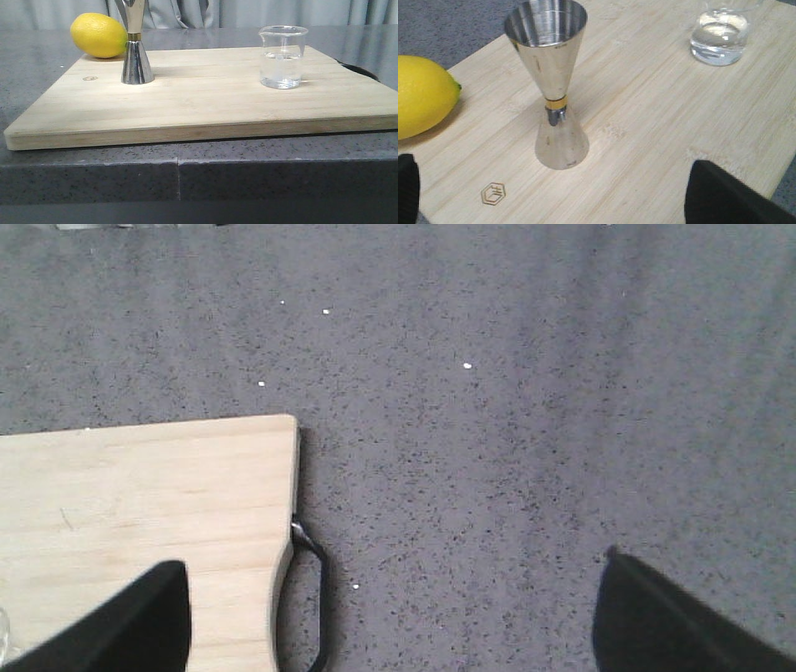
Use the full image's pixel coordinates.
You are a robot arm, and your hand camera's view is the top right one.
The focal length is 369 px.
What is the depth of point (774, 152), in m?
0.258
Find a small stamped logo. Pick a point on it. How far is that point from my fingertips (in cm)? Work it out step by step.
Where the fingertips would meet: at (555, 182), depth ~ 11.6 cm
Small stamped logo: at (493, 195), depth ~ 25.7 cm
Forward = object depth - fingertip depth = 25.7 - 11.6 = 14.1 cm
Right of the fingertips ~ -4.3 cm
Down from the fingertips ~ 4.8 cm
Total distance = sqrt(forward**2 + right**2 + down**2) = sqrt(14.1**2 + (-4.3)**2 + 4.8**2) = 15.5 cm
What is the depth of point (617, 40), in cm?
36.7
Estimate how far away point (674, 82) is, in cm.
31.7
